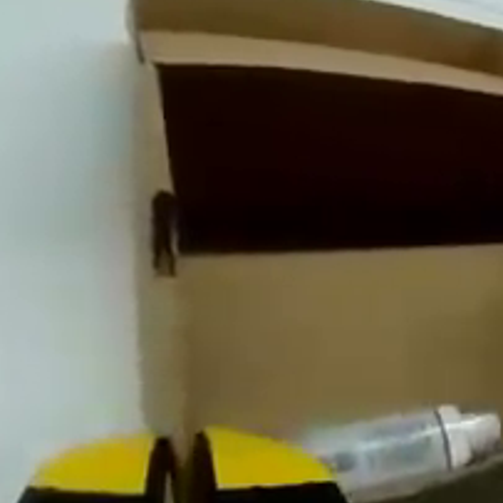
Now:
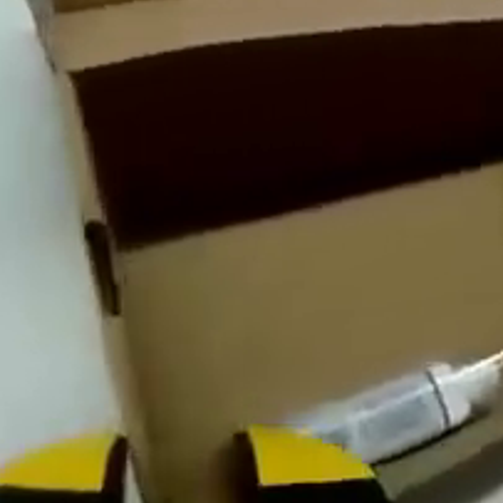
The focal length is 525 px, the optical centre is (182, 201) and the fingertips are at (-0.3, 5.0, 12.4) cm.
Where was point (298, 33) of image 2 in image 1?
[365, 75]
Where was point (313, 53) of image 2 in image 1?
[375, 99]
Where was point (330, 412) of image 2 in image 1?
[339, 436]
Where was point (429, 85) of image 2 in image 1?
[469, 151]
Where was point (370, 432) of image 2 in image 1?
[376, 462]
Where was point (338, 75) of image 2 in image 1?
[392, 124]
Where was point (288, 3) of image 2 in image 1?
[352, 58]
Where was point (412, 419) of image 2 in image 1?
[417, 456]
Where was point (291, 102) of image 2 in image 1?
[346, 141]
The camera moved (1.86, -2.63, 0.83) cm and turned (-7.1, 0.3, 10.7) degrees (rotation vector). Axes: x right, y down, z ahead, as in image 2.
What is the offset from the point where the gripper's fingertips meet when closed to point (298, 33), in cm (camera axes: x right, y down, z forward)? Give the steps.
Same point in image 1: (365, 75)
Lens distortion: significant, but it mostly cancels in the depth
Without the rotation = (365, 75) rotated by (7.1, -0.3, -10.7) degrees = (336, -29)
Disparity in y = -29 − 33 = -62 px
Pixels from centre = -29 − 201 = -230 px
Depth = (focal length × move down − pixels from centre × move ahead) / disparity = (525 × (-2.63) − (-230) × 0.83) / (-62) = (-1380.75 − (-190.9)) / (-62) = -1189.85 / (-62) = 19.2 cm
Right of the camera ≈ 4.5 cm
Down from the camera ≈ -6.5 cm
Offset = (right, down, depth) − fingertips = (4.5, -6.5, 19.2) − (-0.3, 5.0, 12.4) = (4.8, -11.5, 6.8) cm
Would closing now pinch that exact spot? no
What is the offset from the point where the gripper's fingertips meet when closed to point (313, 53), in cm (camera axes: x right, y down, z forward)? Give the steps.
Same point in image 1: (375, 99)
Lens distortion: significant, but it mostly cancels in the depth
Without the rotation = (375, 99) rotated by (7.1, -0.3, -10.7) degrees = (350, -6)
Disparity in y = -6 − 53 = -59 px
Pixels from centre = -6 − 201 = -207 px
Depth = (focal length × move down − pixels from centre × move ahead) / disparity = (525 × (-2.63) − (-207) × 0.83) / (-59) = (-1380.75 − (-171.81)) / (-59) = -1208.94 / (-59) = 20.5 cm
Right of the camera ≈ 5.4 cm
Down from the camera ≈ -6.1 cm
Offset = (right, down, depth) − fingertips = (5.4, -6.1, 20.5) − (-0.3, 5.0, 12.4) = (5.7, -11.1, 8.1) cm
Would closing now pinch that exact spot? no
